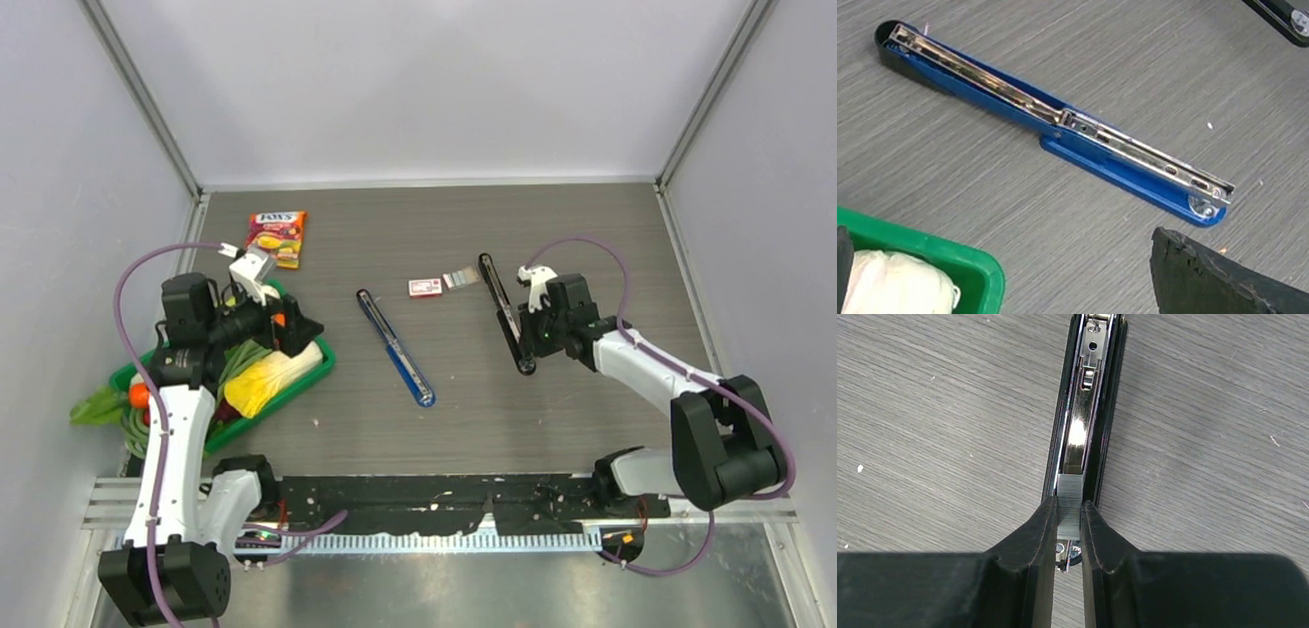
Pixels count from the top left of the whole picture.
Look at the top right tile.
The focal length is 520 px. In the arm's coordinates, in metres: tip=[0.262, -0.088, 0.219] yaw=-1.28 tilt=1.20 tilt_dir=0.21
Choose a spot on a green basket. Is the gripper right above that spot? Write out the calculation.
Green basket: pixel (972, 292)
Spot straight below the gripper: (950, 288)
Offset right in the image ≈ 0.013 m
Offset up in the image ≈ -0.001 m
Image right, in the arm's axes = (cos(yaw), sin(yaw)) = (cos(-1.28), sin(-1.28)) = (0.287, -0.958)
Image up, in the arm's axes = (-sin(yaw), cos(yaw)) = (0.958, 0.287)
Move = offset right × image right + offset up × image up = 0.013 × (0.287, -0.958) + (-0.001) × (0.958, 0.287) = (0.003, -0.013) m
Target = tip + move = (0.262, -0.088) + (0.003, -0.013) = (0.265, -0.101) m
Length of the move = √(0.003² + (-0.013)²) = 0.013 m
Lined up (within 0.02 m)? 0.013 < 0.02, so yes
